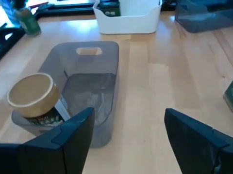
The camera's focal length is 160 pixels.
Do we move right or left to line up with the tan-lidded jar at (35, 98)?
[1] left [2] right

[1] left

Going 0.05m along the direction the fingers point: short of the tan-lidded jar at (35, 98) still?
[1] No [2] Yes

[2] Yes

